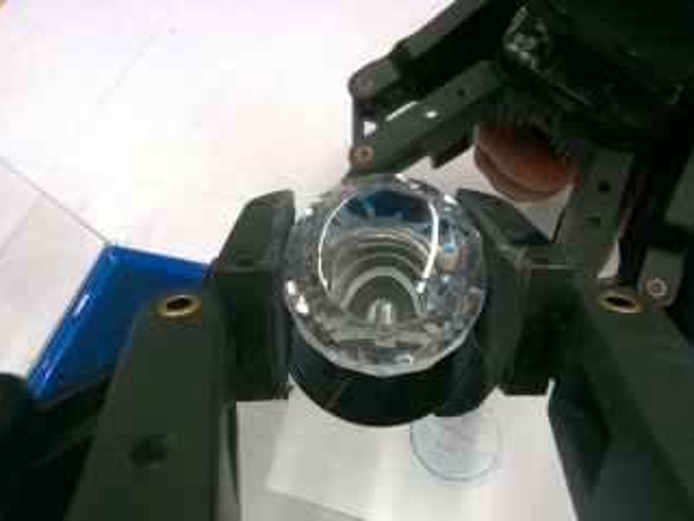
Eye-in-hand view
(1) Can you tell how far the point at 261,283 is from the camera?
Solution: 8.0 cm, roughly.
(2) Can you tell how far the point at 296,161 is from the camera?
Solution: 29.7 cm, roughly.
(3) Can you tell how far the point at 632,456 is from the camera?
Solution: 5.7 cm, roughly.
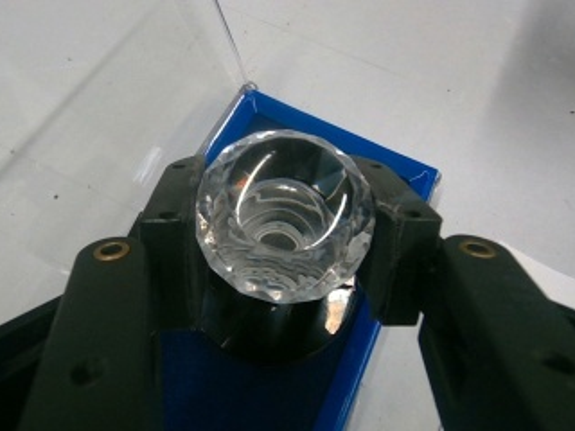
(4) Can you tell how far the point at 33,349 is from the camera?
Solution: 6.5 cm, roughly.
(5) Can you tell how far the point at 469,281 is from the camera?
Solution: 7.2 cm, roughly.
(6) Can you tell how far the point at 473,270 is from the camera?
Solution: 7.5 cm, roughly.
